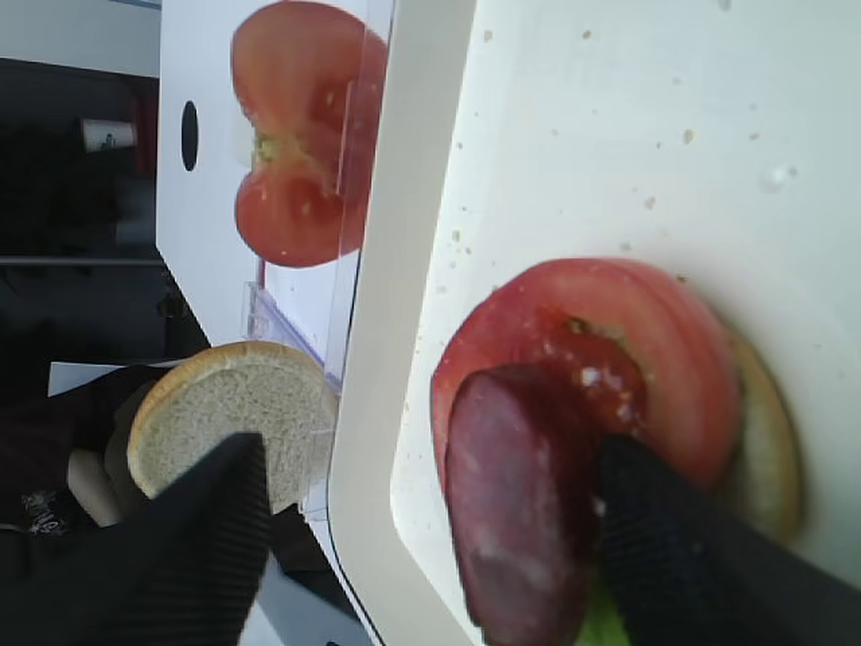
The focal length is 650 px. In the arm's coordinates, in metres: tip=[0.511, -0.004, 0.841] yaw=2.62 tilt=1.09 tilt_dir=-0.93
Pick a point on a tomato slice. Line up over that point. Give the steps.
Tomato slice: pixel (602, 315)
Spot straight below the gripper: (494, 474)
Offset right in the picture ≈ 0.002 m
Offset up in the picture ≈ 0.030 m
Picture right, in the arm's axes = (cos(yaw), sin(yaw)) = (cos(2.62), sin(2.62)) = (-0.867, 0.498)
Picture up, in the arm's axes = (-sin(yaw), cos(yaw)) = (-0.498, -0.867)
Move = offset right · picture right + offset up · picture up = 0.002 · (-0.867, 0.498) + 0.030 · (-0.498, -0.867) = (-0.017, -0.025) m
New position = tip + move = (0.511, -0.004) + (-0.017, -0.025) = (0.494, -0.029) m
Length of the move = √((-0.017)² + (-0.025)²) = 0.030 m
Lined up before the move (within 0.02 m)? 0.030 ≥ 0.02, so no
